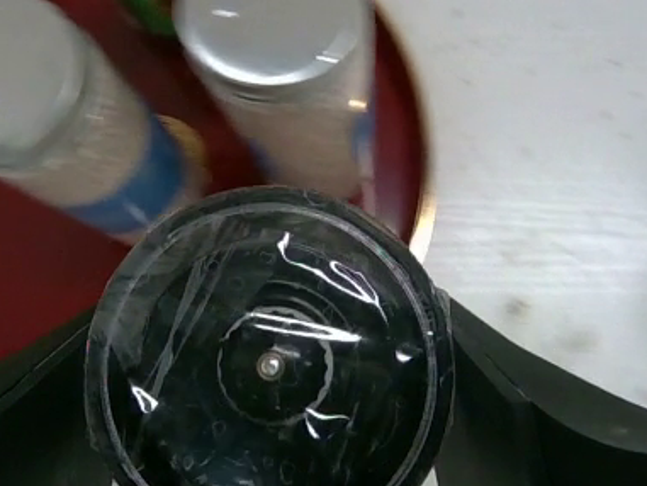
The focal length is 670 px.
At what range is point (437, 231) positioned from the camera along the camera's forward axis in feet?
1.112

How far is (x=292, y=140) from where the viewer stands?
0.793 feet

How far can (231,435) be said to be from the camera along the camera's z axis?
105mm

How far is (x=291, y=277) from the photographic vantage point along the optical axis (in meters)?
0.112

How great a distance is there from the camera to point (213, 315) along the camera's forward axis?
111mm

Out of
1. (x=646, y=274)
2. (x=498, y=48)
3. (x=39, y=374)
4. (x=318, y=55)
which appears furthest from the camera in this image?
(x=498, y=48)

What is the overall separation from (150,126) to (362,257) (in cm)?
17.5

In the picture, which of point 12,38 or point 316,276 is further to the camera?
point 12,38

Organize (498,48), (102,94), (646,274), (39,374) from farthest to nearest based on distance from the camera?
(498,48) → (646,274) → (102,94) → (39,374)

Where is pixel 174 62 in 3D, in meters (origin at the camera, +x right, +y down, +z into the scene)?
(-0.083, -0.101, 0.366)

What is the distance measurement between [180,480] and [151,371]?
1.8cm

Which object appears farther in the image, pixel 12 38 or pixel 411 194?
pixel 411 194

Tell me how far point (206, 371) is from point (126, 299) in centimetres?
1.9

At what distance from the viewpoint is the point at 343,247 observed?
0.115m

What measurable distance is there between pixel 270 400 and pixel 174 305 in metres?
0.023

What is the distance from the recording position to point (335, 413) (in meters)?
0.105

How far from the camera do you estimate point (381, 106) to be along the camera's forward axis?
1.151 feet

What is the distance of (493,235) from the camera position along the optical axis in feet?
1.104

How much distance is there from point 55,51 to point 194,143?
150mm

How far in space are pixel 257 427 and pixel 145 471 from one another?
1.9cm

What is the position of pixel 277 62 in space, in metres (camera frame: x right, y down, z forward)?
(-0.014, -0.054, 0.199)

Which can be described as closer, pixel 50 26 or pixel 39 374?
pixel 39 374

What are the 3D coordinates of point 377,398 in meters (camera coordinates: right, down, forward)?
(0.008, 0.024, 0.106)
